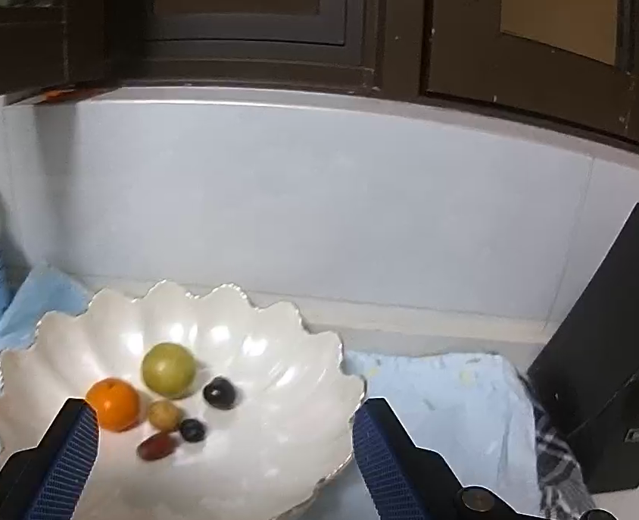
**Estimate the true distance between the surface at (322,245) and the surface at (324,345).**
About 3.9 in.

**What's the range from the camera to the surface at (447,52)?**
About 16.7 in.

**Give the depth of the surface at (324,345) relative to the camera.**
About 15.4 in.

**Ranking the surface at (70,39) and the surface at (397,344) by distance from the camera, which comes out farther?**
The surface at (397,344).

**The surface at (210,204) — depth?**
About 16.6 in.

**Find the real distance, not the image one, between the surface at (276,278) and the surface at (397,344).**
About 5.5 in.

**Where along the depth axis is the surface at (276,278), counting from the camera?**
About 18.0 in.

